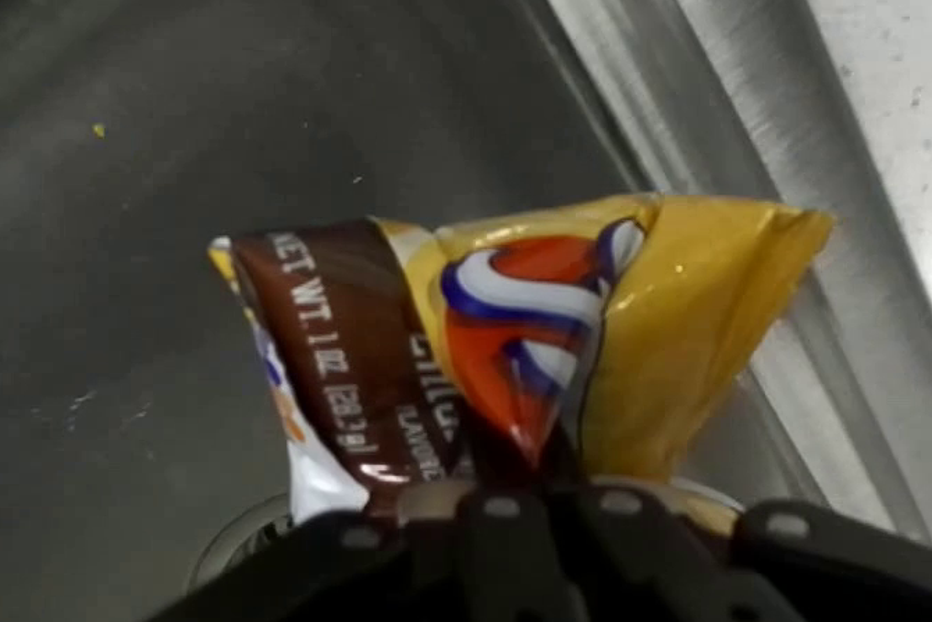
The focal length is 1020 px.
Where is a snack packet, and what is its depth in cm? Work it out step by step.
Position in the image: (577, 317)
Edges: (270, 381), (778, 314)
Apparent size = √((778 - 270)² + (381 - 314)²) = 512 px
Actual size ≈ 7.5 cm
Depth = focal length × actual size / apparent size = 1020 × 7.5 / 512 = 14.9 cm
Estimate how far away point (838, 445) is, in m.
0.303
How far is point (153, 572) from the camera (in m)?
0.434
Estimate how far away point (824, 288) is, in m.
0.271
